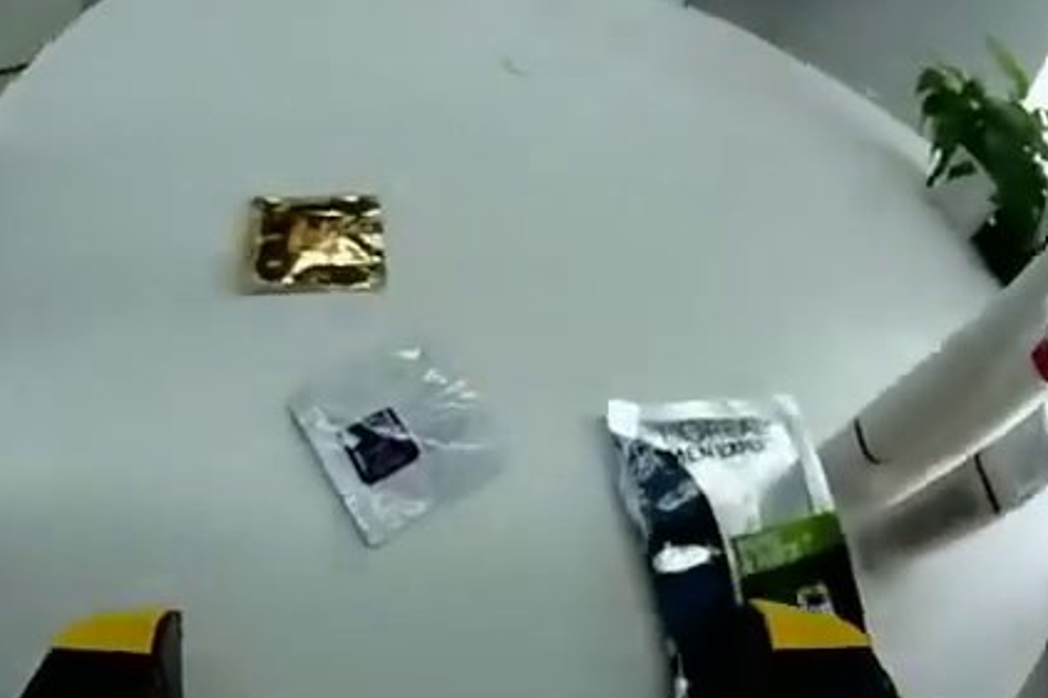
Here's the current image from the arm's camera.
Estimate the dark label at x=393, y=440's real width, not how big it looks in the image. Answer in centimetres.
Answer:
2.3
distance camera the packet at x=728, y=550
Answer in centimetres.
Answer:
18.1
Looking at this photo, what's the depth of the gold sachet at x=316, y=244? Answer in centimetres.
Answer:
22.8
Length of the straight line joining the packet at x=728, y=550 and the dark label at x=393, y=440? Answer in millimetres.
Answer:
138
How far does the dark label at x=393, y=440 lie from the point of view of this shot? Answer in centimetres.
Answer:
18.4
